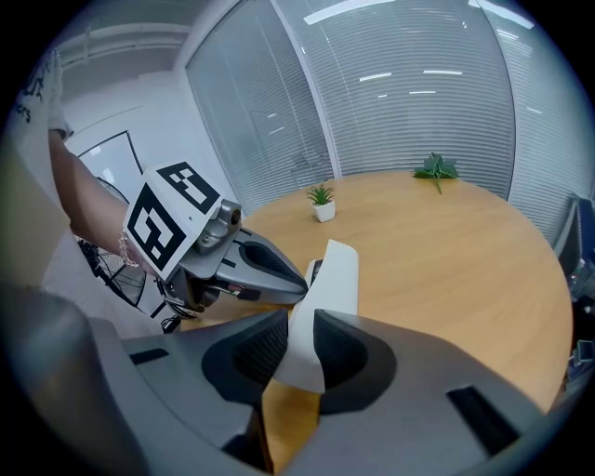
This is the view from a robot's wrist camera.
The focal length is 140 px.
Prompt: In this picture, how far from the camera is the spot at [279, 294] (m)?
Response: It's roughly 0.145 m from the lens.

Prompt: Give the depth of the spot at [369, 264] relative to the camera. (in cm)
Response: That's 21.0 cm.

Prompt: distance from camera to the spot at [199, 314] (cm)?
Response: Its depth is about 21.9 cm.

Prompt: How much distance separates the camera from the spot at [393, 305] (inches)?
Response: It's 5.7 in away.

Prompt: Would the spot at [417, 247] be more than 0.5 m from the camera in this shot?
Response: No.

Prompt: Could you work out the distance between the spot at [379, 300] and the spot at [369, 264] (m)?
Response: About 0.067 m, straight-line.

